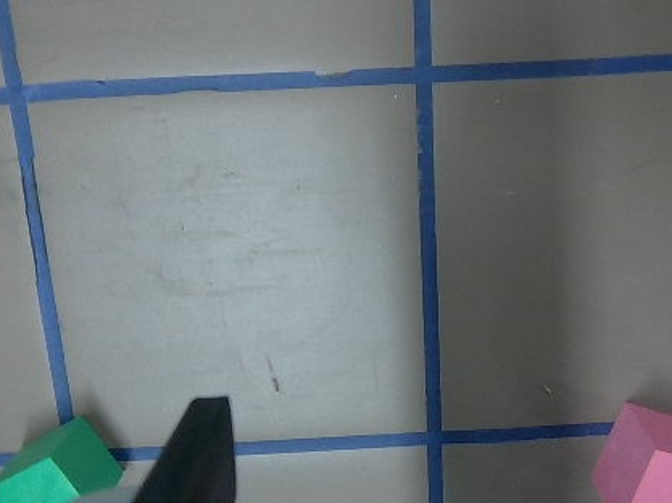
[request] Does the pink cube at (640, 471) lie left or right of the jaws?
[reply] right
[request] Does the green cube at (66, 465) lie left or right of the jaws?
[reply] left
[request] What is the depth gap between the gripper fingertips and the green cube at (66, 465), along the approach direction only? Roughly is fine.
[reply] around 27 centimeters
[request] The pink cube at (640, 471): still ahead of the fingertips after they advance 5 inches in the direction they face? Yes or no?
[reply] yes
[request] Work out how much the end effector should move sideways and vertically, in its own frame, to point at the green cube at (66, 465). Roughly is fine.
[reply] left: 22 centimeters and down: 16 centimeters
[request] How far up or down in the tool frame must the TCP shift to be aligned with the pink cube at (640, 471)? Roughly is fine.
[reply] down: 16 centimeters
